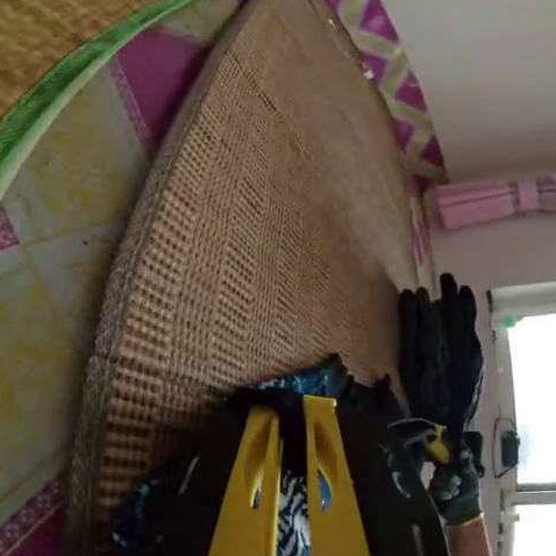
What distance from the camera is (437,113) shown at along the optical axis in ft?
5.056

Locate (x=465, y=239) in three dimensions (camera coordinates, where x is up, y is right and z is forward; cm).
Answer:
(27.3, 100.1, 165.1)

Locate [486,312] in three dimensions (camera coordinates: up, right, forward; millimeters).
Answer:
(-103, 1016, 1420)

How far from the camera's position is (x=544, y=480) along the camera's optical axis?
3.232ft

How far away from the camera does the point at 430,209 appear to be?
1832mm

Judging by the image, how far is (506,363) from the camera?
1.326m

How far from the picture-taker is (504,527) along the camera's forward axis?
2.986 ft

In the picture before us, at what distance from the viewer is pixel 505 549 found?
85.4cm

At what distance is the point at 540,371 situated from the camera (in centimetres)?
126.6

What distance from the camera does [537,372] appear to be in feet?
4.166

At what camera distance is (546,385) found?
1.217 m
